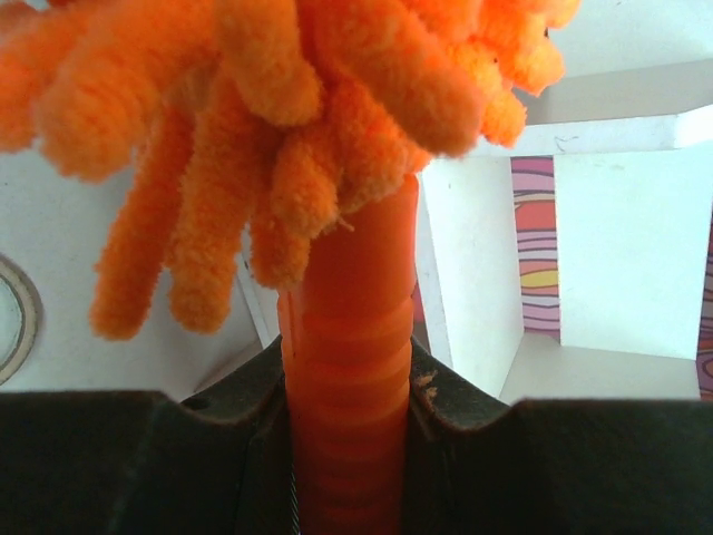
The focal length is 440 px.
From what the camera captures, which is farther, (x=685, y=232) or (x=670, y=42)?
(x=685, y=232)

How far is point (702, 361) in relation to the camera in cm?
28.6

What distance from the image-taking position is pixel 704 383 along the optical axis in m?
0.280

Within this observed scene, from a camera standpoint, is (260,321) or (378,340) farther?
(260,321)

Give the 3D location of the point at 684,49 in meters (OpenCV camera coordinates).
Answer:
(0.168, -0.114, 0.223)

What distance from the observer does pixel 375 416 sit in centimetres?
7.7

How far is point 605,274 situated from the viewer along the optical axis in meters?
0.293

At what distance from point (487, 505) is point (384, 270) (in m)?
0.034

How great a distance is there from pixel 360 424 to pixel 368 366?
11 mm

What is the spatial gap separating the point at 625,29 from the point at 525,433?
0.275m

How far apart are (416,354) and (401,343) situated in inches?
1.12

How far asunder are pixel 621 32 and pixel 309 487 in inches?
10.58

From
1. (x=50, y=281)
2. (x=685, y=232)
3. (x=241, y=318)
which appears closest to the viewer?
(x=685, y=232)

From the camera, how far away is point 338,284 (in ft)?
0.216

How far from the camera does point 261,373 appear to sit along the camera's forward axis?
0.092m

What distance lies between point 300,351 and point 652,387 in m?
0.293

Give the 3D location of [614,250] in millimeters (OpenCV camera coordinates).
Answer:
(168, -14, 284)

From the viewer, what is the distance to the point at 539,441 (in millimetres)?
31

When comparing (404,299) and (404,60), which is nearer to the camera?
(404,60)

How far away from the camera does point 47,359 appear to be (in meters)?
0.289

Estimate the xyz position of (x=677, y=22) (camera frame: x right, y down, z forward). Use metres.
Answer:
(0.162, -0.125, 0.220)

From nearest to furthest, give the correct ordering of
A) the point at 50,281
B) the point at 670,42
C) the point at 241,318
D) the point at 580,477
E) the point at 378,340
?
1. the point at 580,477
2. the point at 378,340
3. the point at 670,42
4. the point at 50,281
5. the point at 241,318

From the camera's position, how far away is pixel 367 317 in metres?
0.069
